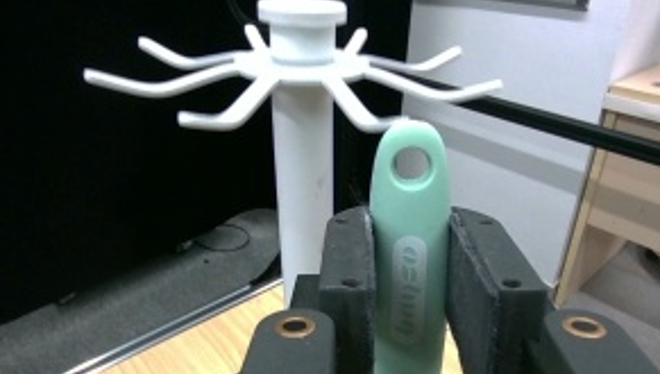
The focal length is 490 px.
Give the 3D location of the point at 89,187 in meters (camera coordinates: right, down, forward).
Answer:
(-0.649, 0.003, 1.389)

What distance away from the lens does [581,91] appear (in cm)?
133.7

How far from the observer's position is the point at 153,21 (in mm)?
1336

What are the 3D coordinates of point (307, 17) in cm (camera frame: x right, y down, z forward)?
(-0.6, -4.8, 14.3)

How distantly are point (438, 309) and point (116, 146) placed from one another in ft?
4.69

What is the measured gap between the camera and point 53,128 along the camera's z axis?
50.06 inches

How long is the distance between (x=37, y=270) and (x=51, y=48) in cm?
59.0

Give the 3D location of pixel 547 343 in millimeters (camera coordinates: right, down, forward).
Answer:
(30, 22, 65)

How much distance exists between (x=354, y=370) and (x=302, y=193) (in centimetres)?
9.4

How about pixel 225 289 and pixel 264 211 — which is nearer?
pixel 225 289

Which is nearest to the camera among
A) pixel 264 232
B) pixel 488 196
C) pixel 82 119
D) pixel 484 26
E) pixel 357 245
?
pixel 357 245

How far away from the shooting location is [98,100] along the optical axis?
131.9 cm

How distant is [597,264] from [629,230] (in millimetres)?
412

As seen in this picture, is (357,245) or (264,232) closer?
(357,245)

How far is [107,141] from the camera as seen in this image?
1.38 m

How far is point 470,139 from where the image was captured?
5.441ft

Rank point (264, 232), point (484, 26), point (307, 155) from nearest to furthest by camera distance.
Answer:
point (307, 155)
point (484, 26)
point (264, 232)

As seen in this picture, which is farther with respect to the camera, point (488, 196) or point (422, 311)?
point (488, 196)

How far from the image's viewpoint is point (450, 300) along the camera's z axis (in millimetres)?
102

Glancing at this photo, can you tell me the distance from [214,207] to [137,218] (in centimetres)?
26.6

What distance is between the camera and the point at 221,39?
1.49 meters

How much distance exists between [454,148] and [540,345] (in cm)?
171.0

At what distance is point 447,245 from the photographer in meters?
0.10
